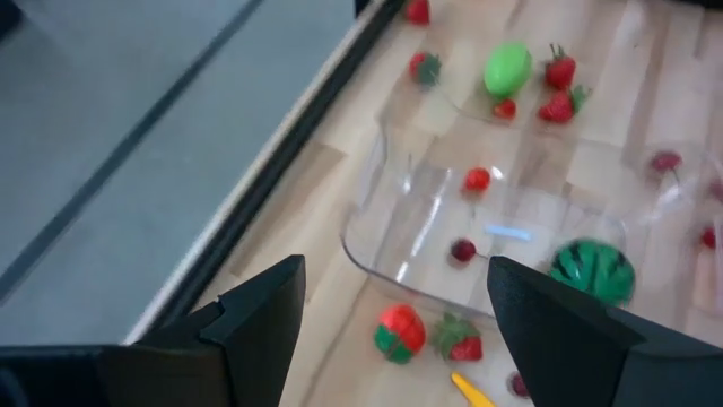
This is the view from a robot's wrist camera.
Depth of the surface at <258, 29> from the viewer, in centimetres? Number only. 175.1
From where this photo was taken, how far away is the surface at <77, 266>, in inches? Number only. 51.8
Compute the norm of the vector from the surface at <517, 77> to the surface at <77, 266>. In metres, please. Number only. 1.561
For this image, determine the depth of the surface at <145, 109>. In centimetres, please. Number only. 160.4
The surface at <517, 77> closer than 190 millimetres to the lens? No
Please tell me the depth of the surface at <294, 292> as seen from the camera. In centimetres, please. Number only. 9.2
